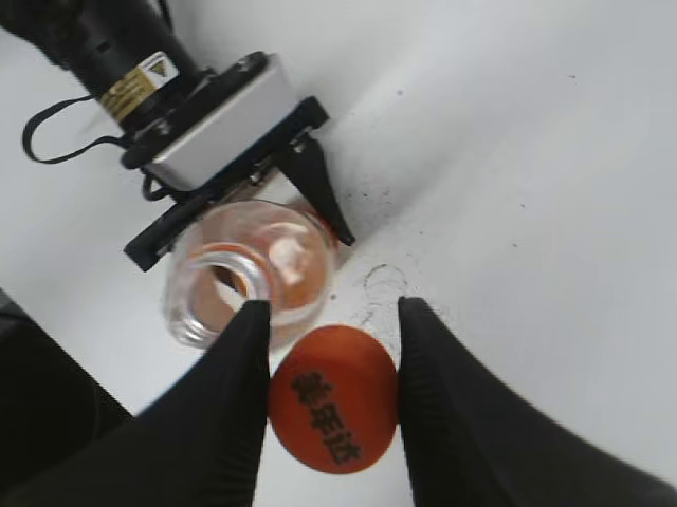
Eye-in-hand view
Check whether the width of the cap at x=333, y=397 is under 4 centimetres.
yep
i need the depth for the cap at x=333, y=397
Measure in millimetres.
104 millimetres
